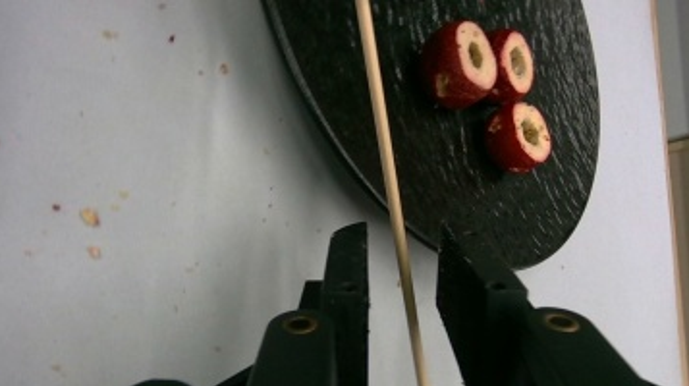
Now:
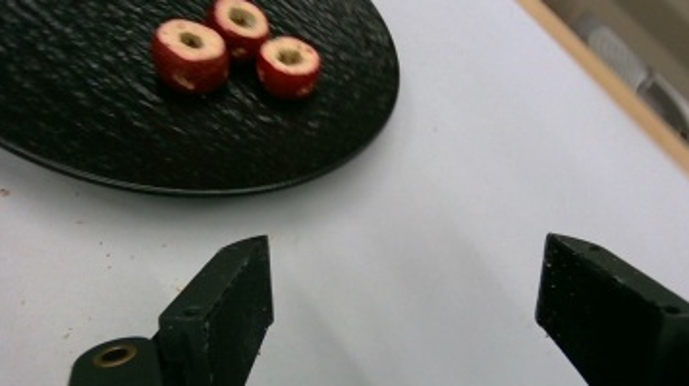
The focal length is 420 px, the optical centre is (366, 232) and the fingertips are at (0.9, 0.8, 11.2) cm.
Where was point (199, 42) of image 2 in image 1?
[478, 62]
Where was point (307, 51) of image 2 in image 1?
[545, 137]
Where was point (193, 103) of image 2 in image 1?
[426, 107]
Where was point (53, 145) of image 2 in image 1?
[314, 71]
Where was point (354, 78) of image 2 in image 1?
[549, 183]
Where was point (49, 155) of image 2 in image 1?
[308, 79]
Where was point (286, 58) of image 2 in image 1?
[525, 130]
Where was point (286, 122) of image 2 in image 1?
[483, 187]
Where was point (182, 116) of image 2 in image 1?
[412, 114]
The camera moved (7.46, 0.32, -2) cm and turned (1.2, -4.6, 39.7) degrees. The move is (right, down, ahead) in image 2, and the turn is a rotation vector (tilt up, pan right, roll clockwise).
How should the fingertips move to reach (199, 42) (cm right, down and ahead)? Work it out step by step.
Match in image 1: (478, 62)
Lens distortion: small
With the camera's turn undone = (478, 62) rotated by (-1.2, 4.6, -39.7) degrees = (378, 26)
Shift in x = 378 − 199 = 179 px
Pixels from centre = 378 − 366 = 12 px
Depth = (focal length × move right − pixels from centre × move ahead) ÷ shift = (420 × 7.46 − 12 × (-2)) ÷ 179 = (3133.2 − (-24)) ÷ 179 = 3157.2 ÷ 179 = 17.6 cm
Right of the camera = (x − centre x) × depth ÷ focal length = (199 − 366) × 17.6 ÷ 420 = -7.0 cm
Down from the camera = (y − centre y) × depth ÷ focal length = (42 − 232) × 17.6 ÷ 420 = -8.0 cm
Offset = (right, down, depth) − fingertips = (-7.0, -8.0, 17.6) − (0.9, 0.8, 11.2) = (-7.9, -8.8, 6.4) cm
Between the fingers? no
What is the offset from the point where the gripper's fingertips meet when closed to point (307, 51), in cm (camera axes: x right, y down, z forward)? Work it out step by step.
Match in image 1: (545, 137)
Lens distortion: small
With the camera's turn undone = (545, 137) rotated by (-1.2, 4.6, -39.7) degrees = (479, 37)
Shift in x = 479 − 307 = 172 px
Pixels from centre = 479 − 366 = 113 px
Depth = (focal length × move right − pixels from centre × move ahead) ÷ shift = (420 × 7.46 − 113 × (-2)) ÷ 172 = (3133.2 − (-226)) ÷ 172 = 3359.2 ÷ 172 = 19.5 cm
Right of the camera = (x − centre x) × depth ÷ focal length = (307 − 366) × 19.5 ÷ 420 = -2.7 cm
Down from the camera = (y − centre y) × depth ÷ focal length = (51 − 232) × 19.5 ÷ 420 = -8.4 cm
Offset = (right, down, depth) − fingertips = (-2.7, -8.4, 19.5) − (0.9, 0.8, 11.2) = (-3.6, -9.2, 8.3) cm
Between the fingers? no
